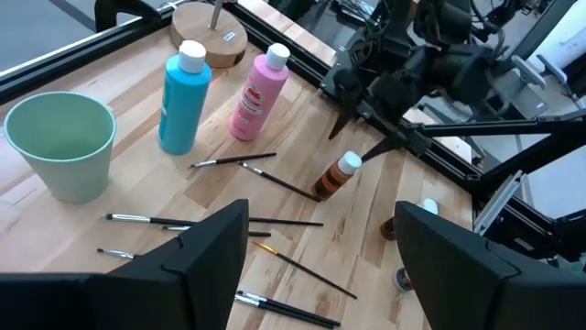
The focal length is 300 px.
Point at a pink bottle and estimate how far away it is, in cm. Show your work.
Location: (269, 72)
Edge pixels: (245, 85), (276, 98)
Size in the image = sqrt((276 - 245)^2 + (98 - 85)^2) = 34 px
Physical size ≈ 4.6 cm
Distance = focal length * physical size / size in the image = 300 * 4.6 / 34 = 40.6 cm
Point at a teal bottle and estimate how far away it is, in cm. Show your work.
Location: (188, 77)
Edge pixels: (164, 95), (204, 99)
Size in the image = sqrt((204 - 164)^2 + (99 - 95)^2) = 40 px
Physical size ≈ 4.4 cm
Distance = focal length * physical size / size in the image = 300 * 4.4 / 40 = 33.0 cm
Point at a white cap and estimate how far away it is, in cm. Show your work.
Location: (192, 49)
Edge pixels: (192, 40), (192, 72)
Size in the image = 72 - 40 = 32 px
Physical size ≈ 3.4 cm
Distance = focal length * physical size / size in the image = 300 * 3.4 / 32 = 31.9 cm
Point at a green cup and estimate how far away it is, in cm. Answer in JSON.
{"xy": [59, 124], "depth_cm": 30.3}
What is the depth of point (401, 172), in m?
0.608
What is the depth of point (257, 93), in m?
0.406
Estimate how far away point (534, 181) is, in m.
2.698
